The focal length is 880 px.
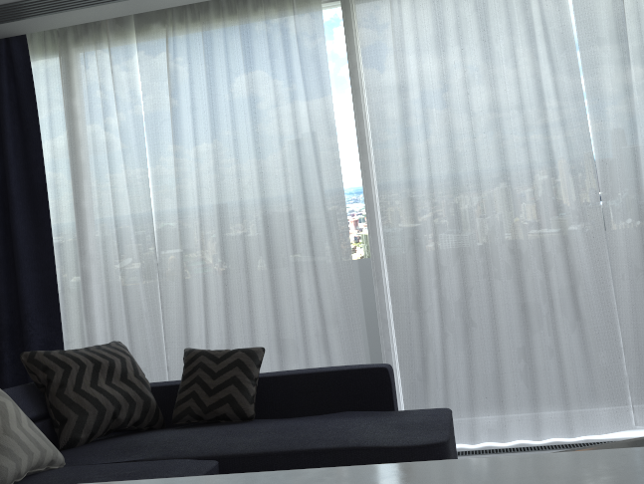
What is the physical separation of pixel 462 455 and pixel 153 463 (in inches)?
69.1

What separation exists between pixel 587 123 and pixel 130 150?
8.23ft

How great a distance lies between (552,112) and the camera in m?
4.62

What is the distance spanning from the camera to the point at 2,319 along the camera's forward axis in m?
5.01

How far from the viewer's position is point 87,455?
11.6 ft

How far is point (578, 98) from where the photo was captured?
15.0 feet

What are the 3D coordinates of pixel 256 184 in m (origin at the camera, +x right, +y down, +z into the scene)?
(-0.37, -0.32, 4.90)

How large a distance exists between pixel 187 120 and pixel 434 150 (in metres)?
1.42

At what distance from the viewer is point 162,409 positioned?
167 inches

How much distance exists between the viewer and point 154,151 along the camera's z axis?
16.3 ft

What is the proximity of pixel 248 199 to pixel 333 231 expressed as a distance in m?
0.52

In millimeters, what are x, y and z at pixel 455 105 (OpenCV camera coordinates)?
(704, -726, 4681)

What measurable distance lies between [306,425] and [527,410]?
144cm

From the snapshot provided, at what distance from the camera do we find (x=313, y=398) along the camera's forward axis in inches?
163

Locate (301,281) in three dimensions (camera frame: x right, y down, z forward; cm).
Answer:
(-12, 21, 481)

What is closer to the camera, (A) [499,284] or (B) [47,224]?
(A) [499,284]

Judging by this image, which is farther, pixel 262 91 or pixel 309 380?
pixel 262 91

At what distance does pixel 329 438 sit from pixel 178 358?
1769 mm

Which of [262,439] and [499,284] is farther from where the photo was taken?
[499,284]

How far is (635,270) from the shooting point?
177 inches

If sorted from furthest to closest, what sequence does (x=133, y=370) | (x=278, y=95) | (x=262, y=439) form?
(x=278, y=95)
(x=133, y=370)
(x=262, y=439)

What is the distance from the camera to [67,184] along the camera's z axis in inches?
201

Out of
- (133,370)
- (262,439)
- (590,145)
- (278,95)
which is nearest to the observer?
(262,439)
